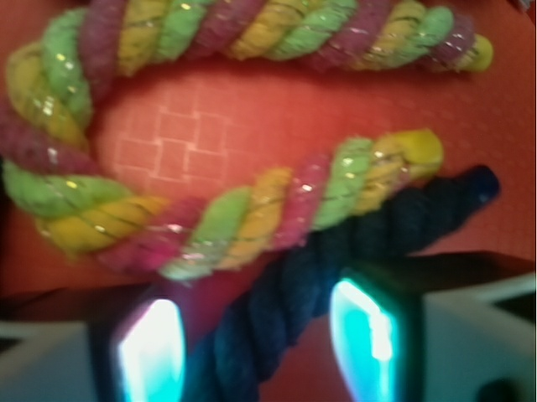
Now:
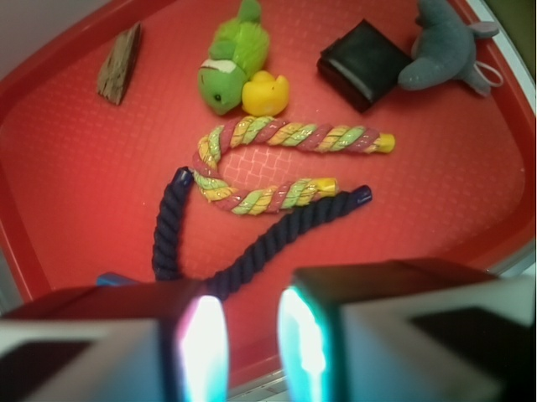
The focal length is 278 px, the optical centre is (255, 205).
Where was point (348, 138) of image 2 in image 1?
[435, 27]
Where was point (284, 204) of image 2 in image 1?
[318, 221]
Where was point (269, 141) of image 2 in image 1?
[241, 45]
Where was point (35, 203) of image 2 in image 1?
out of view
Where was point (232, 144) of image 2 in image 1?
[127, 58]
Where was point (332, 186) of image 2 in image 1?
[435, 149]
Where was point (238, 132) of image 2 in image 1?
[142, 13]
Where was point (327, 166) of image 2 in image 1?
[378, 109]
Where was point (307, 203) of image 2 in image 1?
[378, 204]
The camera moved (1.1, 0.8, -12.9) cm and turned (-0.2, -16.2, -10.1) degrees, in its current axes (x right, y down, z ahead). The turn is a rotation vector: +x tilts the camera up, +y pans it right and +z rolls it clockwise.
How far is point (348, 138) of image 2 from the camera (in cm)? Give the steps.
Match in image 1: (435, 27)
Lens distortion: too large to triangulate
Depth ≈ 17.9 cm
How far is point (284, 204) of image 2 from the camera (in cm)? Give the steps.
Match in image 1: (318, 221)
Lens distortion: small
With the camera's turn undone = (318, 221) rotated by (0.2, 16.2, 10.1) degrees = (404, 241)
Parallax in x = 404 − 284 = 120 px
Pixels from centre = 404 − 255 = 149 px
Depth = (focal length × move right − pixels from centre × move ahead) ÷ parallax = (278 × 1.1 − 149 × (-12.9)) ÷ 120 = (305.8 − (-1922.1)) ÷ 120 = 2227.9 ÷ 120 = 18.6 cm
